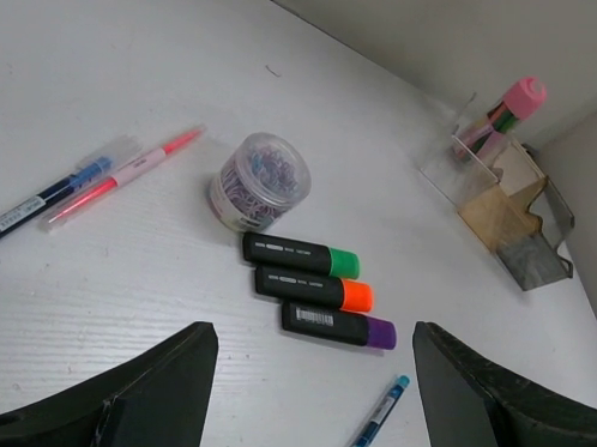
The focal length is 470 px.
Scanning upward from the bottom edge of the image, which of the orange-ended marker at (311, 287) or the pink pen at (125, 177) do you hit last?
Answer: The pink pen
Looking through the back of a transparency of this image, is the round jar on the right or left of the thin pen at (359, 446)?
Answer: Right
If you sort the pink pen at (125, 177) and the thin pen at (359, 446) by negative x ascending, which is at index 0, the pink pen at (125, 177) or the thin pen at (359, 446)?
Answer: The thin pen
If x were measured rightward from the left edge, which of the pink pen at (125, 177) and the image centre would have the higher x, the object or the centre?
Answer: The centre
